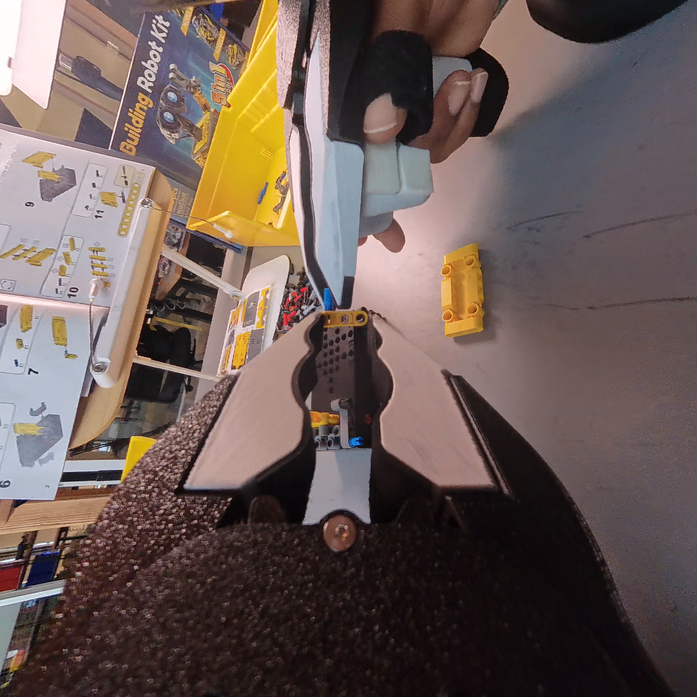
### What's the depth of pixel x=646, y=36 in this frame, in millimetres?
About 142 mm

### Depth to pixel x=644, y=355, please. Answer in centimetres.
About 11.9 cm

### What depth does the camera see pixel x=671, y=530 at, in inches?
About 4.1 in

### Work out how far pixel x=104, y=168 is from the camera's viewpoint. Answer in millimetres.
About 335 mm

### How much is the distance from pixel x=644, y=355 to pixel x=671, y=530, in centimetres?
About 6.4 cm

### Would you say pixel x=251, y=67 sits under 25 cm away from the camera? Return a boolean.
False

